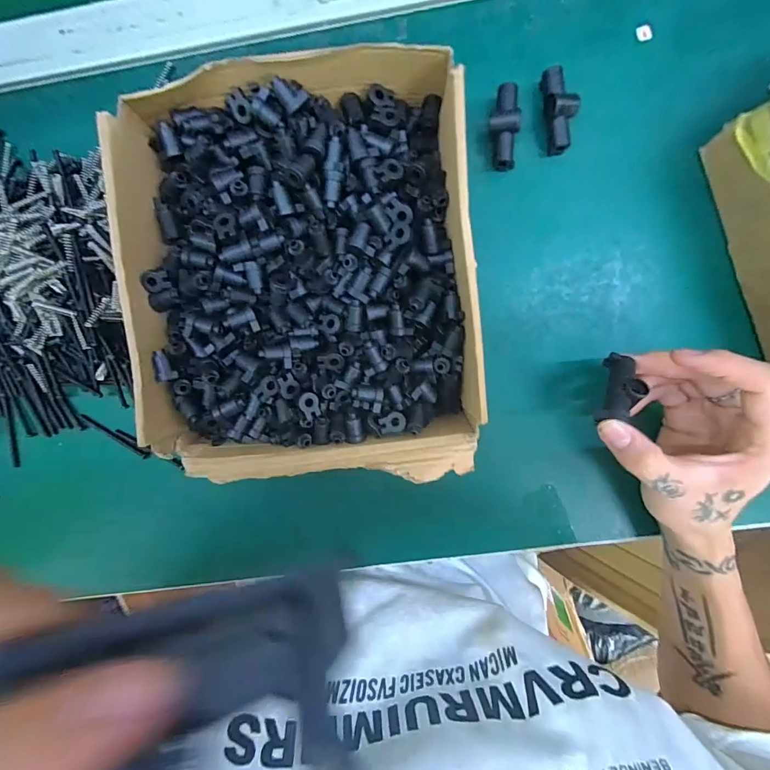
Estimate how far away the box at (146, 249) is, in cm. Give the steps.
Opposite edges: (291, 51), (291, 477)
Actual span ≈ 27.6 cm
Span in pixels = 477 - 51 = 426 px
Focal length ≈ 400 px
Depth = focal length × actual span / span in pixels = 400 × 27.6 / 426 = 25.9 cm
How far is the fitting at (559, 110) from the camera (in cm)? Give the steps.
Opposite edges: (556, 65), (565, 150)
Actual span ≈ 5.8 cm
Span in pixels = √((565 - 556)² + (150 - 65)²) = 85 px
Depth = focal length × actual span / span in pixels = 400 × 5.8 / 85 = 27.3 cm
